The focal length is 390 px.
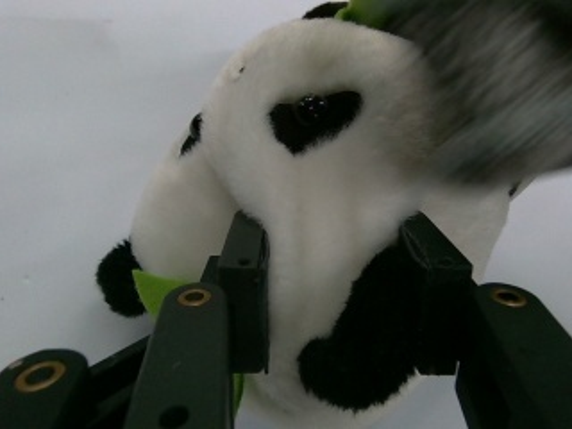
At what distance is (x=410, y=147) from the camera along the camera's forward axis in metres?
0.11

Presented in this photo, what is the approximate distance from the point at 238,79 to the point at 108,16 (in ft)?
0.72

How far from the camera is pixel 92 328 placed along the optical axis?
6.13 inches

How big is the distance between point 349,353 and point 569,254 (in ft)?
1.10

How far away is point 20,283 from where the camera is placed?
0.15 meters

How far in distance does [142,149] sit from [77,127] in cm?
3.3

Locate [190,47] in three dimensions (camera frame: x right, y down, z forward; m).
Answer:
(-0.068, -0.119, 0.277)

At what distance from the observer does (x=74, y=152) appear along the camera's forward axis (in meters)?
0.20

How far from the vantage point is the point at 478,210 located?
0.336 ft

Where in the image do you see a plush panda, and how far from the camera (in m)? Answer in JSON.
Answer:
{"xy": [315, 206], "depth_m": 0.093}

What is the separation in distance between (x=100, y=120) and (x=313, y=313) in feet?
0.58

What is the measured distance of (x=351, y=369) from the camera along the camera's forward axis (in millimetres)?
88

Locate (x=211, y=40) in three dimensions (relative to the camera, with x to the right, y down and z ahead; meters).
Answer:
(-0.055, -0.131, 0.291)

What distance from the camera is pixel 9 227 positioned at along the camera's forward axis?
0.16 meters

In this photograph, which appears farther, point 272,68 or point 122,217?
point 122,217

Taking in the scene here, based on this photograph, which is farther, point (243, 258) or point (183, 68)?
point (183, 68)

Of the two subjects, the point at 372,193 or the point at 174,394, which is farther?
the point at 372,193

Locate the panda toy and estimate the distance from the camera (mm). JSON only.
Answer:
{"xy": [315, 179], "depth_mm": 93}

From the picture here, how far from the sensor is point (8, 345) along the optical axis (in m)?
0.14
